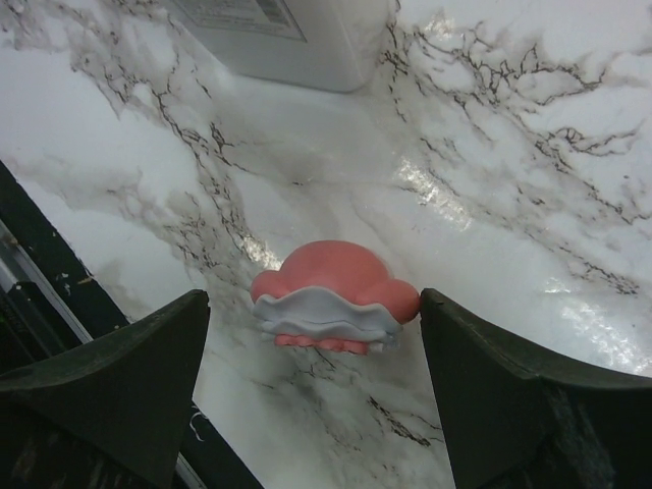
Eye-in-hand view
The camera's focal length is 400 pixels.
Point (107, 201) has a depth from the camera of 8 in.
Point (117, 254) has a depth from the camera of 8 in.
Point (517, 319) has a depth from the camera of 6 in.
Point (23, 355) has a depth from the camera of 8 in.
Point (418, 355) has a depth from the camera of 7 in.
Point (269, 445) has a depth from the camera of 7 in.
